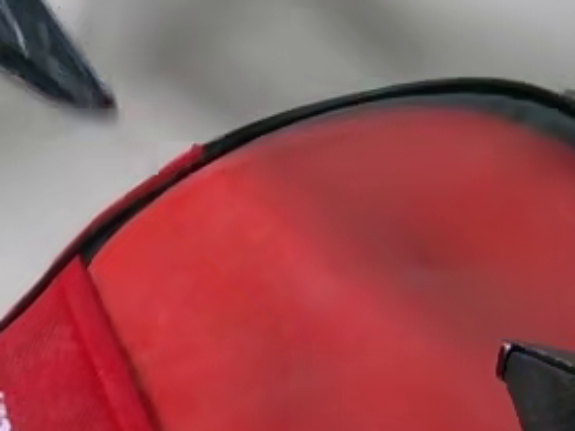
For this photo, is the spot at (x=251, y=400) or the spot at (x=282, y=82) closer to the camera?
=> The spot at (x=251, y=400).
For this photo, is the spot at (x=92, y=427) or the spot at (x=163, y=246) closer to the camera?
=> The spot at (x=92, y=427).
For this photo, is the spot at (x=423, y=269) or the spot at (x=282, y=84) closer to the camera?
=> The spot at (x=423, y=269).
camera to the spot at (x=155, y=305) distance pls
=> 0.243 m.
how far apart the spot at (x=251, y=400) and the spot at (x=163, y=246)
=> 0.060 m.
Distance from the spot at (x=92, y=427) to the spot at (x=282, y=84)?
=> 0.148 m.
